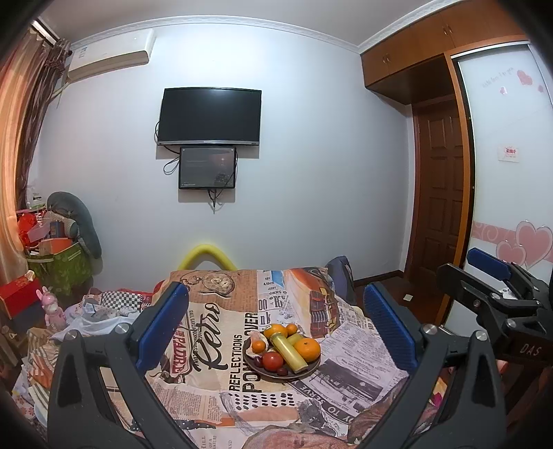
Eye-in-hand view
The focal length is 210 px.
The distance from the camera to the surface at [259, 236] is 63.8 inches.
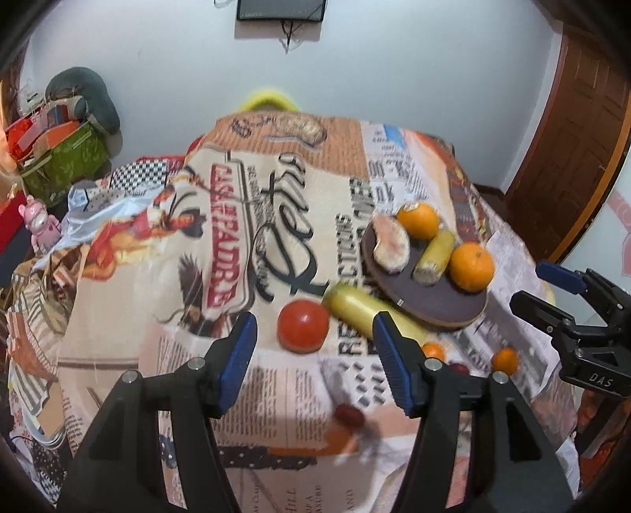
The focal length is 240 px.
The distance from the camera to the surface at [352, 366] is 8.2 inches.
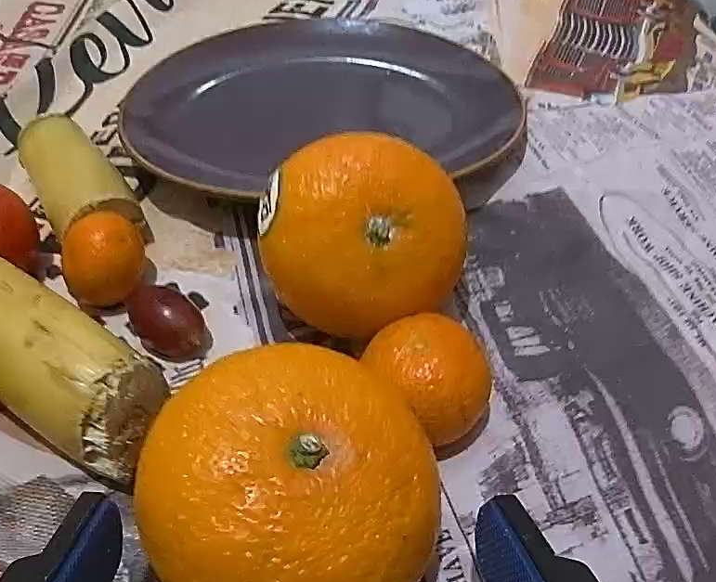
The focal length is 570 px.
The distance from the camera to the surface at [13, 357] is 5.3 inches.
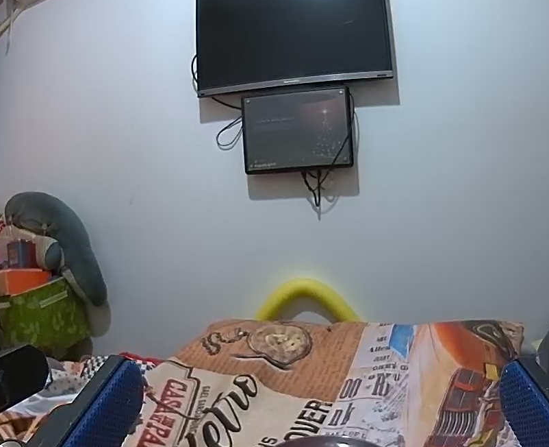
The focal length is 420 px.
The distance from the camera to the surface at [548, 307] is 55.5 inches.
